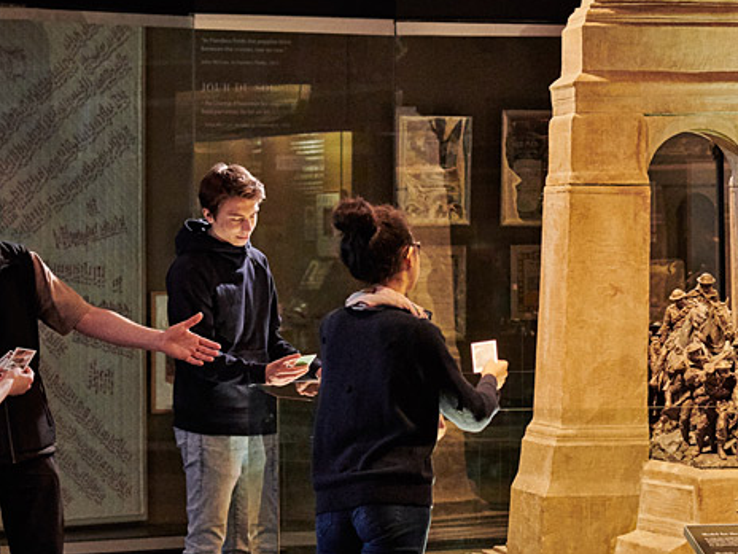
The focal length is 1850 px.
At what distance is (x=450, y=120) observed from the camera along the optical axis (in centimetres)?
1037

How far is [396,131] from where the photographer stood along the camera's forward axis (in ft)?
33.7

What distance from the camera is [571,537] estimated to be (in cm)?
676

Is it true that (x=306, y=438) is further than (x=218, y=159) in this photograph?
No

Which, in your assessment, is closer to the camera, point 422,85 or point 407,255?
point 407,255

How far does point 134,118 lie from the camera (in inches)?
405

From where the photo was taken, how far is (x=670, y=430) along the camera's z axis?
6.45 meters

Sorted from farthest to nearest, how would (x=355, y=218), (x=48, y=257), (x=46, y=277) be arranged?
(x=48, y=257)
(x=46, y=277)
(x=355, y=218)

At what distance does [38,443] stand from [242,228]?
127 cm

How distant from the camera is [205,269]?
22.5ft

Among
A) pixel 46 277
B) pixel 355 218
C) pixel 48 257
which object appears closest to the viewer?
pixel 355 218

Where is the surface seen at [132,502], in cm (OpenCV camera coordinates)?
(-130, 124, 1032)

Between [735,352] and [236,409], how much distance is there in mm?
1769

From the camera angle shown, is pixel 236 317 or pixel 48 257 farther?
pixel 48 257

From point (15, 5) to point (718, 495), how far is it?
5361mm

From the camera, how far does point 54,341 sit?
10196mm

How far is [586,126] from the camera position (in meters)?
6.83

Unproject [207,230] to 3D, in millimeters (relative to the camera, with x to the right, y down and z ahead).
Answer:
(-594, -173, 6880)

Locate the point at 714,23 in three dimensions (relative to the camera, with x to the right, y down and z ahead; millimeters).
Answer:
(1297, -952, 6891)

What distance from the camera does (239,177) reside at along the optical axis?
22.4ft

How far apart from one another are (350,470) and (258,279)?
2.05 m

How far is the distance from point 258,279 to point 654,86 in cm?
165

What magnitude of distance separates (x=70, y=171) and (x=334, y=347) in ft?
17.3
